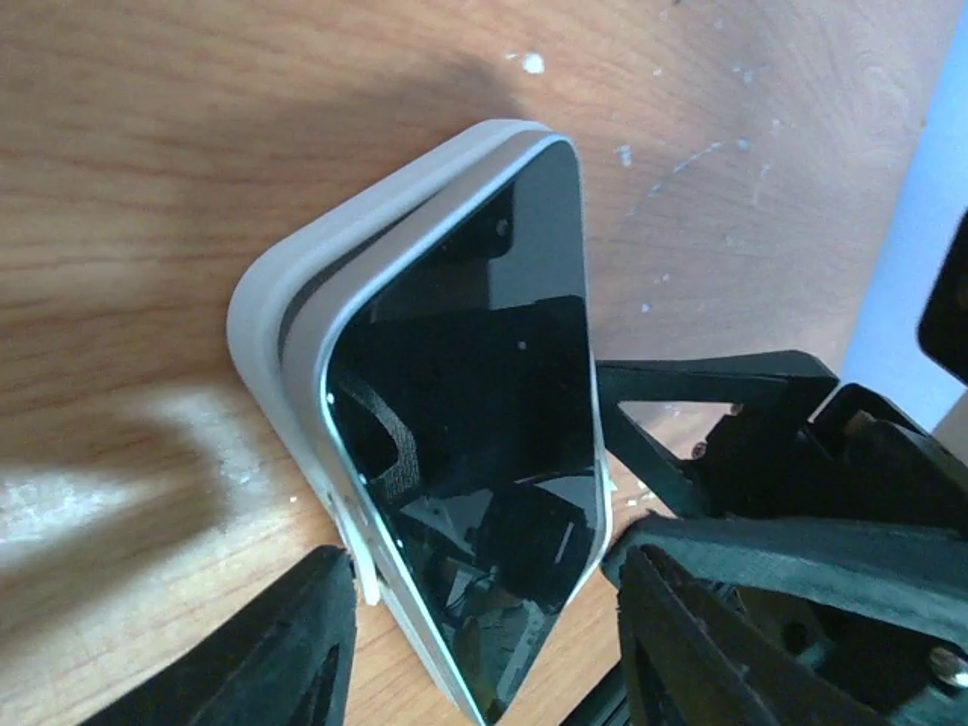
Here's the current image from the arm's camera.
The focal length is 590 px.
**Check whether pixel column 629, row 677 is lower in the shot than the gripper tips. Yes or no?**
Yes.

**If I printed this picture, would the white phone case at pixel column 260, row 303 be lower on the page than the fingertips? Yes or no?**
No.

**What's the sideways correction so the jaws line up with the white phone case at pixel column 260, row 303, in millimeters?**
Should be 33 millimeters left.

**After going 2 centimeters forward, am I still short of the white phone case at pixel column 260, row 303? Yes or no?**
no

